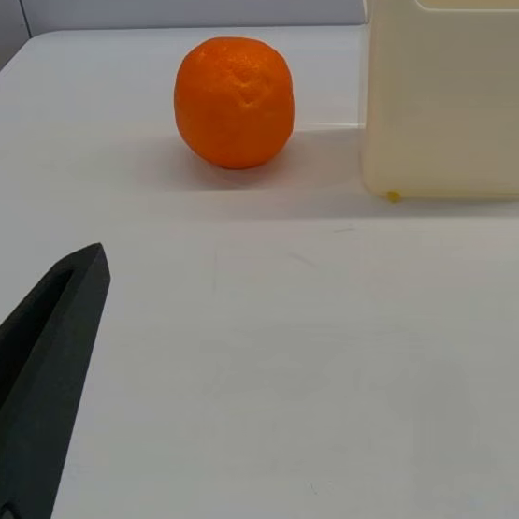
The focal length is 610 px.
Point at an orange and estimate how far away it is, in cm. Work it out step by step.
Position in the image: (235, 103)
Edges: (233, 36), (233, 169)
Apparent size = 169 − 36 = 133 px
True size ≈ 7.7 cm
Depth = focal length × true size / apparent size = 610 × 7.7 / 133 = 35.3 cm
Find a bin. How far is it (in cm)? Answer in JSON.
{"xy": [468, 100], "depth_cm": 31.5}
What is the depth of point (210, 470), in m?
0.223
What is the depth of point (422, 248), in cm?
32.3
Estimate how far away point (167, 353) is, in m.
0.268
